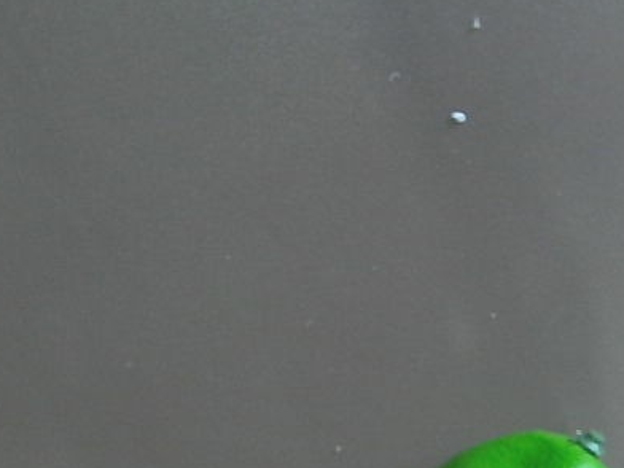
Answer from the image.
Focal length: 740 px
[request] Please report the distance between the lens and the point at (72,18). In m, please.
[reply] Its depth is about 0.190 meters.
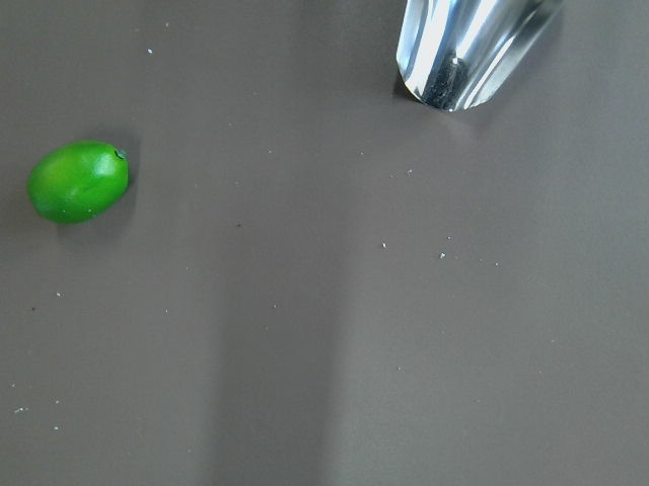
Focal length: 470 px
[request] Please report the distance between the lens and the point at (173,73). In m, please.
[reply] Its depth is about 0.348 meters.
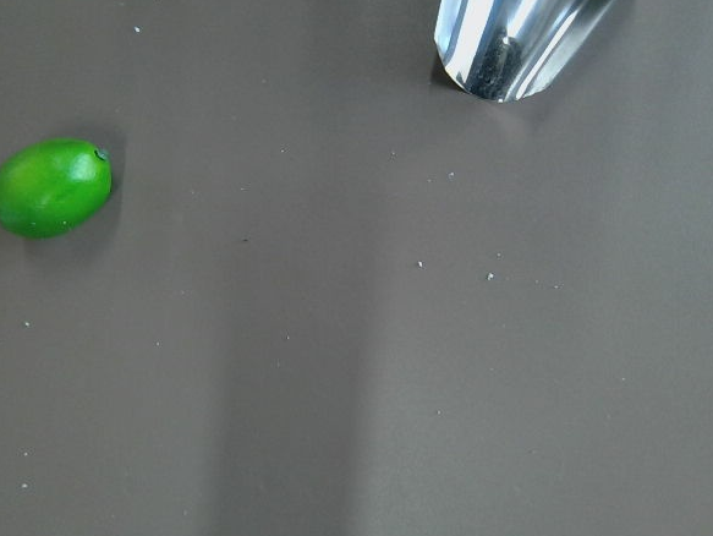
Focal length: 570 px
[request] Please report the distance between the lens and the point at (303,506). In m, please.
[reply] Its depth is about 0.347 meters.
